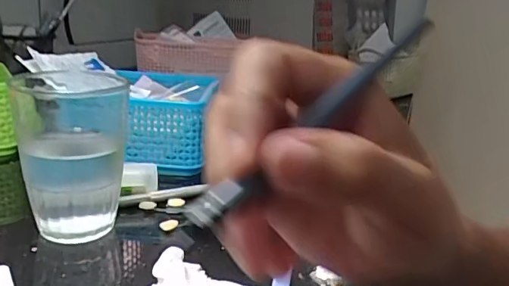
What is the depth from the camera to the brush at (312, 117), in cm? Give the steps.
Opposite edges: (189, 221), (431, 22)
Physical size across the view ~ 10.6 cm
Apparent size = sqrt((431 - 189)**2 + (221 - 22)**2) = 313 px
Focal length ~ 460 px
Depth = focal length * physical size / apparent size = 460 * 10.6 / 313 = 15.6 cm
